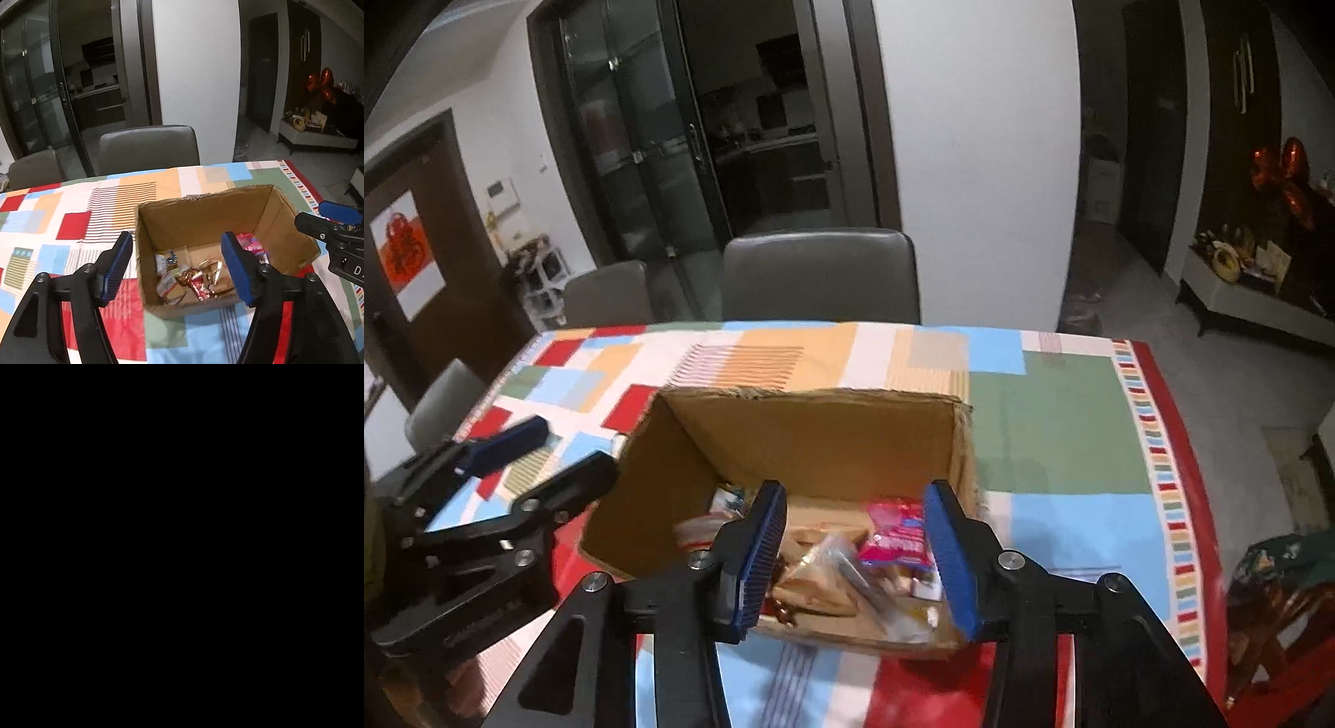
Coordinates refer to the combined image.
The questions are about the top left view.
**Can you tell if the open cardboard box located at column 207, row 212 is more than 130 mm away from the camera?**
yes

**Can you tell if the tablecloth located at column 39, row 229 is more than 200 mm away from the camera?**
yes

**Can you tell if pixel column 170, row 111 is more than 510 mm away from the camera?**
yes

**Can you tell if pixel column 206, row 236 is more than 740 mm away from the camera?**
no

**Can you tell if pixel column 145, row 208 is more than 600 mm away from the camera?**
no

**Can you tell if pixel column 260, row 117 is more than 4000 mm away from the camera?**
no

